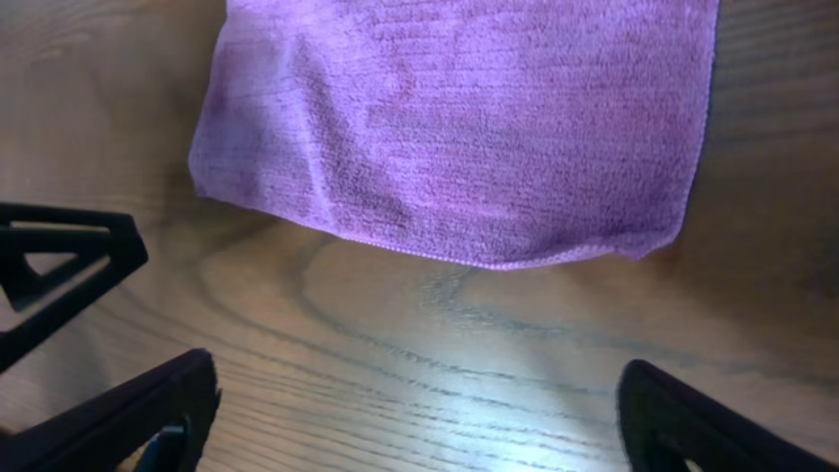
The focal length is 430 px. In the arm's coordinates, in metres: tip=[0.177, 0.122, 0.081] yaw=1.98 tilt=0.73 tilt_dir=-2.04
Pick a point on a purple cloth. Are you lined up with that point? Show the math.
Purple cloth: at (467, 131)
Spot straight below the gripper: (529, 341)
Gap right in the picture ≈ -0.025 m
Gap up in the picture ≈ 0.093 m
Picture right, in the arm's axes = (cos(yaw), sin(yaw)) = (cos(1.98), sin(1.98)) = (-0.398, 0.917)
Picture up, in the arm's axes = (-sin(yaw), cos(yaw)) = (-0.917, -0.398)
Move = gap right * picture right + gap up * picture up = -0.025 * (-0.398, 0.917) + 0.093 * (-0.917, -0.398) = (-0.075, -0.060) m
New position = tip + move = (0.177, 0.122) + (-0.075, -0.060) = (0.102, 0.062) m
Distance to move = sqrt((-0.075)^2 + (-0.060)^2) = 0.096 m
Lined up (within 0.02 m)? 0.096 >= 0.02, so no
